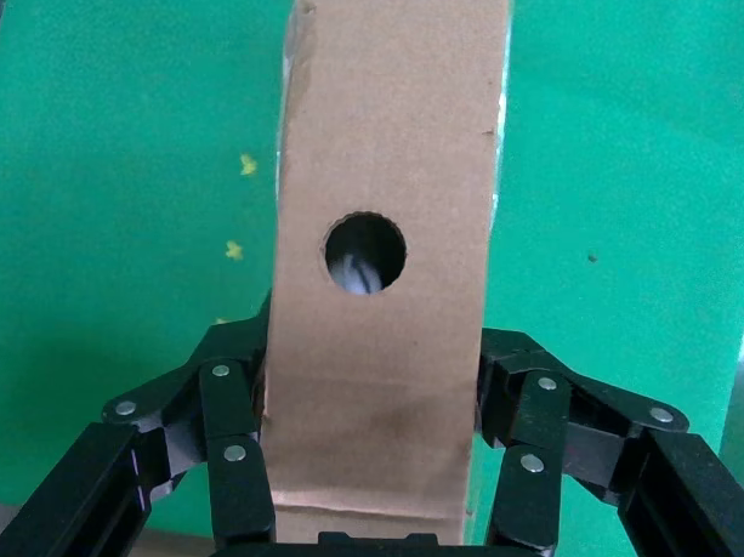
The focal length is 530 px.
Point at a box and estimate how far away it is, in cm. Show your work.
Location: (385, 239)
Edge pixels: (276, 261), (485, 274)
Apparent span = √((485 − 276)² + (274 − 261)²) = 209 px
True span ≈ 4.7 cm
Depth = focal length × true span / apparent span = 530 × 4.7 / 209 = 11.9 cm
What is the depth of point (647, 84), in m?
0.406
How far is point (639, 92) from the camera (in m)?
0.406
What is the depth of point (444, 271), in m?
0.118
